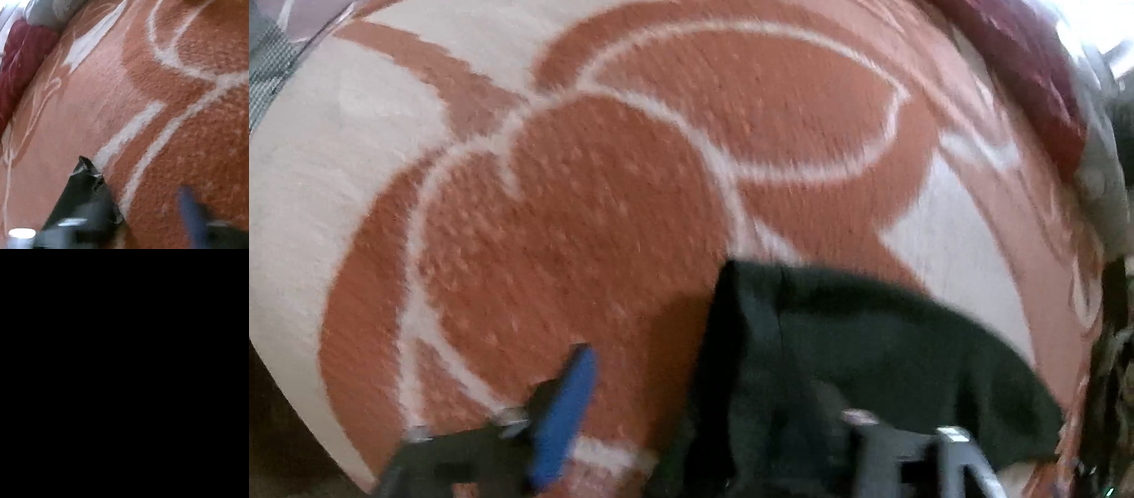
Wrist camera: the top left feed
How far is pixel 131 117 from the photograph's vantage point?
208 mm

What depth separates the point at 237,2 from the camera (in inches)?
6.24

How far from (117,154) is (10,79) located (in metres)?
0.78

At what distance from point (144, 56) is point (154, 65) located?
0.103 ft

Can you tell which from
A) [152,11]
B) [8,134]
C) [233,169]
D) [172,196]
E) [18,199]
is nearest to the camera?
[233,169]

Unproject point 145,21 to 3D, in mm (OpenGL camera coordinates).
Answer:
(31, 178, -274)

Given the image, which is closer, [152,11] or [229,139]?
[229,139]

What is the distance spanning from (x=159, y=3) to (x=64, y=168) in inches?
12.92

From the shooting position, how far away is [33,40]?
691 millimetres

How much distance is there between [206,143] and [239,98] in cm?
4.9

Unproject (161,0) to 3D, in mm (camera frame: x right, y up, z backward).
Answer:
(59, 233, -274)

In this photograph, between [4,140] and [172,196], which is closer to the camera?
[172,196]

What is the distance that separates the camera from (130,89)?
22.9 centimetres

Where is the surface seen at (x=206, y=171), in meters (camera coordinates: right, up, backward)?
(0.064, -0.036, -0.128)

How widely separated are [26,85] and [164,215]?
829 millimetres

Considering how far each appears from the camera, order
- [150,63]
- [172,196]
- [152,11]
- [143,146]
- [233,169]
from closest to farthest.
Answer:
[233,169] → [172,196] → [143,146] → [150,63] → [152,11]

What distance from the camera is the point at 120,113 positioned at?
8.88 inches

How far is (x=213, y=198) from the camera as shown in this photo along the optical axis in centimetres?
11.6

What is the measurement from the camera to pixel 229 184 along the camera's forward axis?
11.1cm

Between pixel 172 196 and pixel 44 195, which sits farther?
pixel 44 195

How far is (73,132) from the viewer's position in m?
0.29

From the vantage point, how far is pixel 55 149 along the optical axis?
0.31m

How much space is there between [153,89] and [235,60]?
96mm
